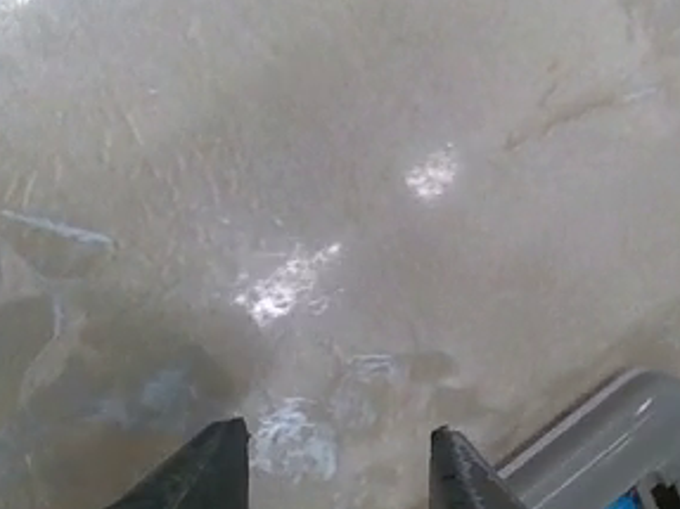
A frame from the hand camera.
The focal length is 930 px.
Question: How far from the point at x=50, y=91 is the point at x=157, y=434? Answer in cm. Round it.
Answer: About 7 centimeters apart.

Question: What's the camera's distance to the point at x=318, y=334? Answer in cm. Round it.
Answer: About 19 centimeters.

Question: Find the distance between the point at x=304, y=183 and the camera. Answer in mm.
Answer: I'd estimate 189 millimeters.

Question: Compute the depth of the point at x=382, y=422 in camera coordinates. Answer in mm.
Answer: Somewhere near 202 millimeters.

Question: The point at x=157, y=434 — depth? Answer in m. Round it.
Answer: Roughly 0.18 meters.

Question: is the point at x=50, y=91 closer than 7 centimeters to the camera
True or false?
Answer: false

